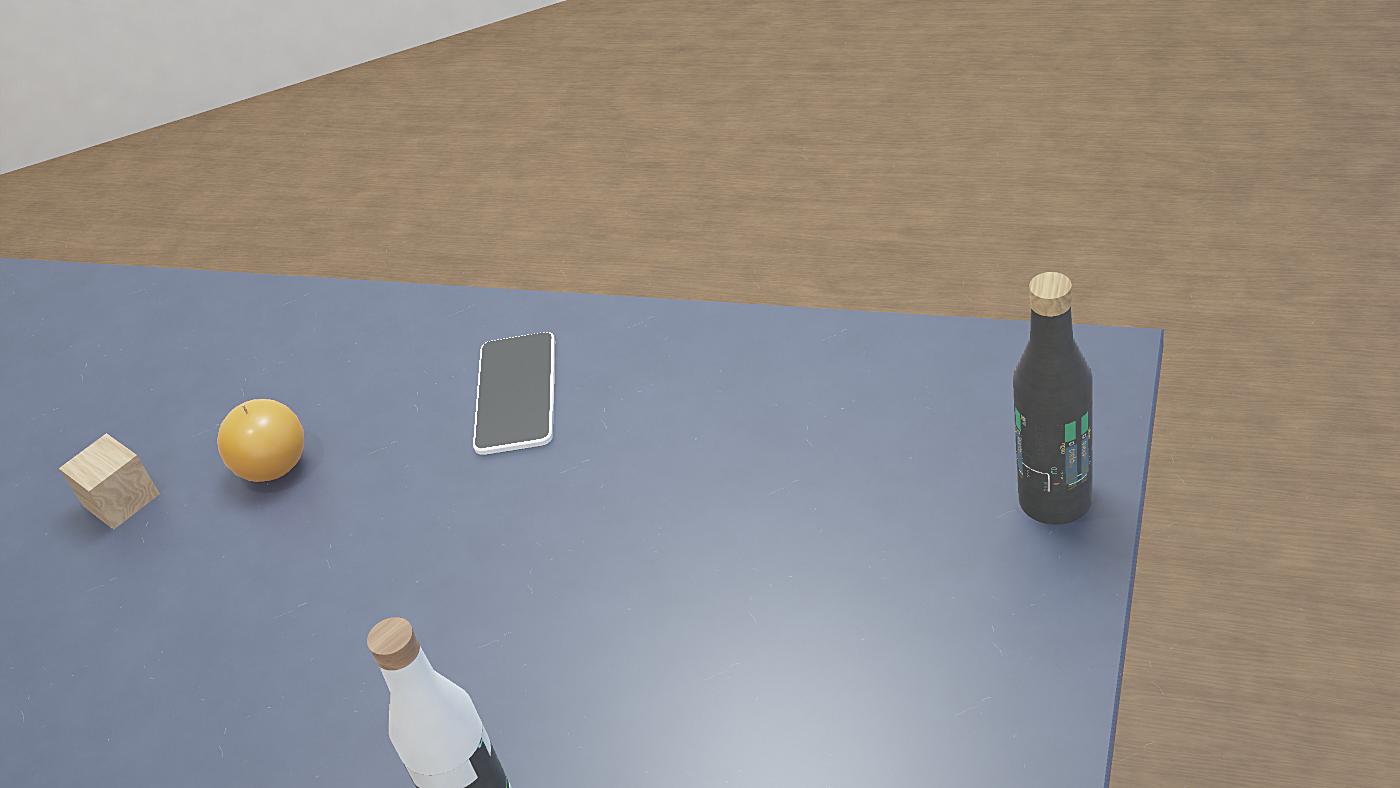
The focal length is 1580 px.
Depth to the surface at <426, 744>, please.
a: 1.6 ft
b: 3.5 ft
b: 3.5 ft
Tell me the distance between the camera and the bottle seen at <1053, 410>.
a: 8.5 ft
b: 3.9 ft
b: 3.9 ft
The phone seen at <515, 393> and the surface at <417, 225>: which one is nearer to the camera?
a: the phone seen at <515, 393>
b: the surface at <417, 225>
a: the phone seen at <515, 393>
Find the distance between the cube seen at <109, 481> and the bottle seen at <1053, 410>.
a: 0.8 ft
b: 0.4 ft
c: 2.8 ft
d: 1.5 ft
c: 2.8 ft
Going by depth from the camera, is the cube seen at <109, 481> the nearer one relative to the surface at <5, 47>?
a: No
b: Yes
b: Yes
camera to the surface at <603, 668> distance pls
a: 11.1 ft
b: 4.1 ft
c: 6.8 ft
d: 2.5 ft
b: 4.1 ft
